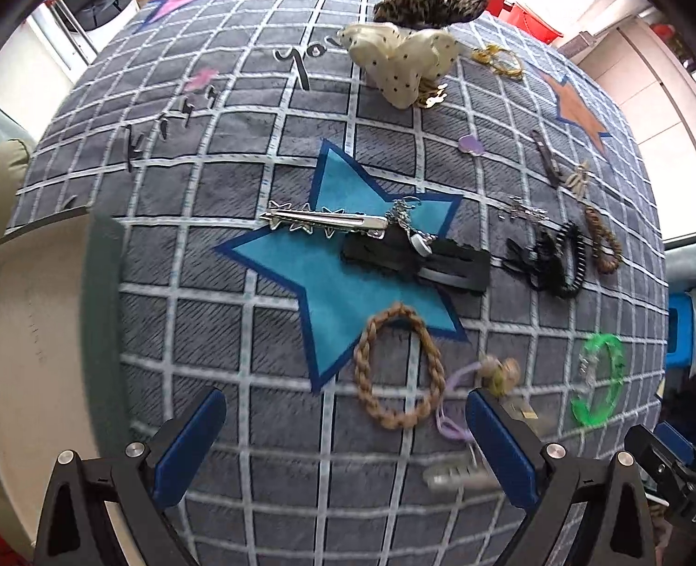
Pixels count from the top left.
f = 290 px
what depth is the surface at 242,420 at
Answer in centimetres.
12.8 centimetres
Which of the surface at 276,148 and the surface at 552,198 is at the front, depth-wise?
the surface at 276,148
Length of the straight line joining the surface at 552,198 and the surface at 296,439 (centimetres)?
24.5 centimetres
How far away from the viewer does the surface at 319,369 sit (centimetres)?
13.7 centimetres
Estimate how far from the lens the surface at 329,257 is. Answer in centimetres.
14.6 centimetres
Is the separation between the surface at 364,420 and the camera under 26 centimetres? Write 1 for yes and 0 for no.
1
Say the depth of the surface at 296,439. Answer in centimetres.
13.0 centimetres
